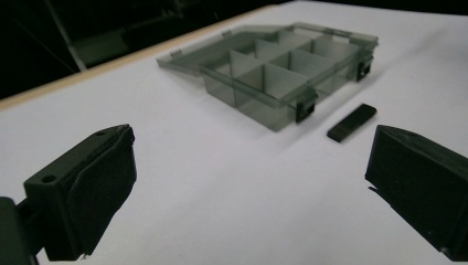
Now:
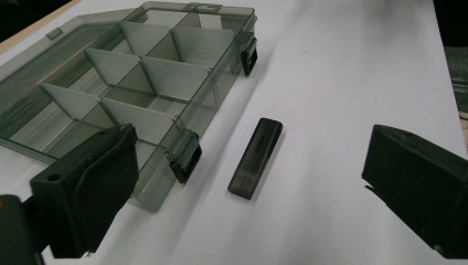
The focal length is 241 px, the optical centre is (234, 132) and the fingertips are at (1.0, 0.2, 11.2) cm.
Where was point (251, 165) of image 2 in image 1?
[348, 125]
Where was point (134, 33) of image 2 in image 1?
[284, 38]
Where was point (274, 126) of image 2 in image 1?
[370, 110]
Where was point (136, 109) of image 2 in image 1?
[283, 72]
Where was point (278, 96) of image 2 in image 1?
[379, 98]
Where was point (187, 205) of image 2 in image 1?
[296, 135]
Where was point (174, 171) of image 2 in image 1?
[298, 109]
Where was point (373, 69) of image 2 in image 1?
out of view
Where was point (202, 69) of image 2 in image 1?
[330, 62]
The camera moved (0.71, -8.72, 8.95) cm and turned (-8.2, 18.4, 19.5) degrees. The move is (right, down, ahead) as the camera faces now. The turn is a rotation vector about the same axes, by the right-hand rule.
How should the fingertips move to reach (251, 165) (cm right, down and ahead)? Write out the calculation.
In image 1: (348, 125)
Lens distortion: small
With the camera's turn undone = (348, 125) rotated by (8.2, -18.4, -19.5) degrees = (252, 70)
Shift in y = 70 − 165 = -95 px
Pixels from centre = 70 − 132 = -62 px
Depth = (focal length × move down − pixels from centre × move ahead) ÷ shift = (241 × (-8.72) − (-62) × 8.95) ÷ (-95) = (-2101.52 − (-554.9)) ÷ (-95) = -1546.62 ÷ (-95) = 16.3 cm
Right of the camera = (x − centre x) × depth ÷ focal length = (251 − 234) × 16.3 ÷ 241 = 1.1 cm
Down from the camera = (y − centre y) × depth ÷ focal length = (165 − 132) × 16.3 ÷ 241 = 2.2 cm
From the fingertips = (right, down, depth) − fingertips = (1.1, 2.2, 16.3) − (1.0, 0.2, 11.2) = (0.1, 2.0, 5.1) cm
Is that point where the fingertips would close? no
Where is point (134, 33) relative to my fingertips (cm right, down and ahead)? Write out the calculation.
In image 1: (284, 38)
Lens distortion: small
With the camera's turn undone = (284, 38) rotated by (8.2, -18.4, -19.5) degrees = (165, -4)
Shift in y = -4 − 33 = -37 px
Pixels from centre = -4 − 132 = -136 px
Depth = (focal length × move down − pixels from centre × move ahead) ÷ shift = (241 × (-8.72) − (-136) × 8.95) ÷ (-37) = (-2101.52 − (-1217.2)) ÷ (-37) = -884.32 ÷ (-37) = 23.9 cm
Right of the camera ≈ -10.0 cm
Down from the camera ≈ -9.9 cm
From the fingertips = (right, down, depth) − fingertips = (-10.0, -9.9, 23.9) − (1.0, 0.2, 11.2) = (-11.0, -10.1, 12.7) cm
Is that point where the fingertips would close? no
